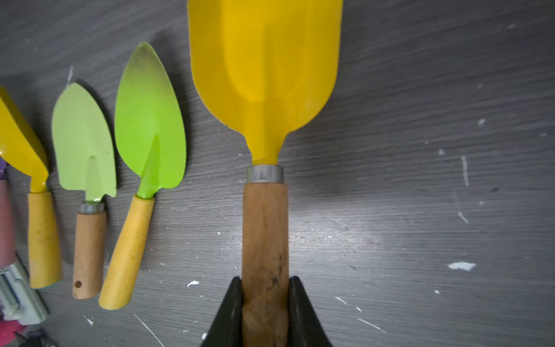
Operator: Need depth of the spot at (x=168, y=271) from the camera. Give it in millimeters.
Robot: Maybe 196 mm.
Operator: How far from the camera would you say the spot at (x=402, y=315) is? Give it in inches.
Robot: That's 5 in.
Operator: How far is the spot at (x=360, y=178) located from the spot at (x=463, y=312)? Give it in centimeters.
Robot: The distance is about 10 cm.
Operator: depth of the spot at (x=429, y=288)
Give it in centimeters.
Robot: It's 13 cm away.
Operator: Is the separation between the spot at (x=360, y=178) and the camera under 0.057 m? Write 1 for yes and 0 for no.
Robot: 0
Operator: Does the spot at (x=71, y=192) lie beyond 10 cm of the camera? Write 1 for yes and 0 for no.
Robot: 1
